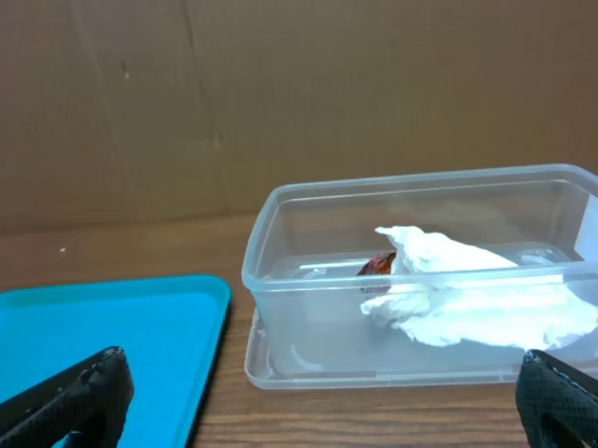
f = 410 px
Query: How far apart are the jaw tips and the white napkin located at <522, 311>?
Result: 11.6 in
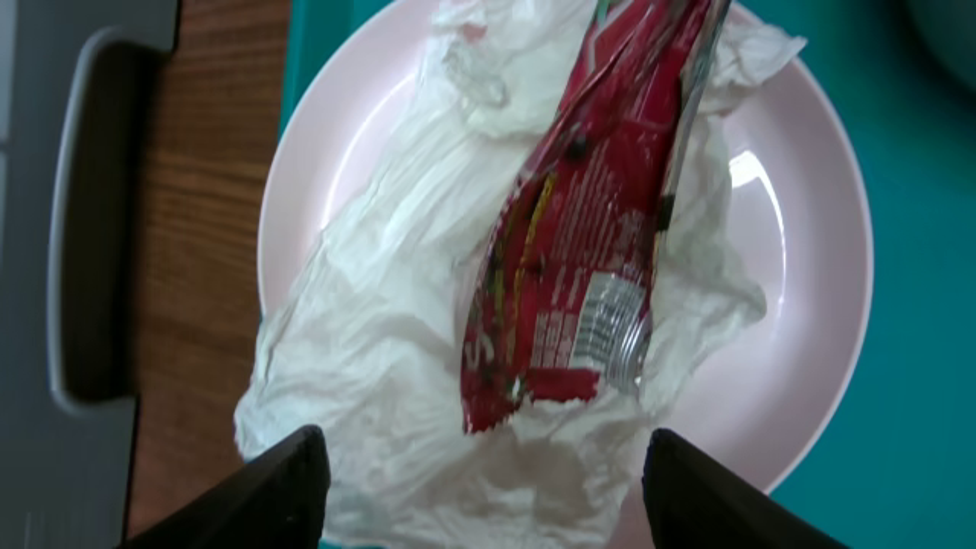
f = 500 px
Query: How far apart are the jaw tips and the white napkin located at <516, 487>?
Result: 2.9 in
